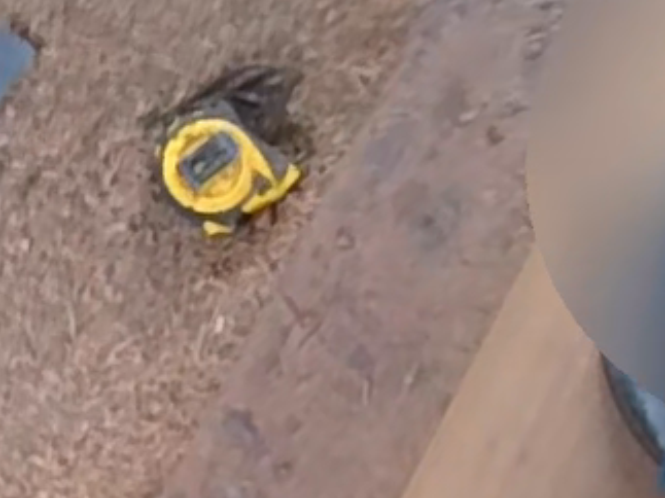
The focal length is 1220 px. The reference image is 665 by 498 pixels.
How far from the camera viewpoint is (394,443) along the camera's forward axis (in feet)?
1.770

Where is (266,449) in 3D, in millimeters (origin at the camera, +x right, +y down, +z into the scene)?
(-30, 89, 541)

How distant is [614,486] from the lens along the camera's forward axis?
0.497m

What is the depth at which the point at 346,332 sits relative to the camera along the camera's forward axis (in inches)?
21.64

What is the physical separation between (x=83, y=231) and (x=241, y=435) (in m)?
0.216

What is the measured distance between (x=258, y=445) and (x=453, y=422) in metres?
0.089

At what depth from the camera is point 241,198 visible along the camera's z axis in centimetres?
68.5

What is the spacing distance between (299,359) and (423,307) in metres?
0.060

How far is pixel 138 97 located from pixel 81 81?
3.5 centimetres

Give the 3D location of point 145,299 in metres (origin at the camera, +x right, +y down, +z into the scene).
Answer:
(-0.111, 0.030, 0.712)

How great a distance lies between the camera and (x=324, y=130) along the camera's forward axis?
0.706 meters

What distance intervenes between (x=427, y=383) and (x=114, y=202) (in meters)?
0.250

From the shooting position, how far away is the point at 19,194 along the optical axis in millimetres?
693

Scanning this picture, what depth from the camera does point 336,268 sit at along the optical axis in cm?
55.6

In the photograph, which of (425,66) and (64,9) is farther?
(64,9)

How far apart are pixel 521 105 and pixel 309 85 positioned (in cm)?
17.3

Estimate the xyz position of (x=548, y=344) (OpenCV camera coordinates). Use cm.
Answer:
(8.7, 3.9, 50.9)

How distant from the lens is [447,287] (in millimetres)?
553

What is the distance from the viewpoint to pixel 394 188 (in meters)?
0.560
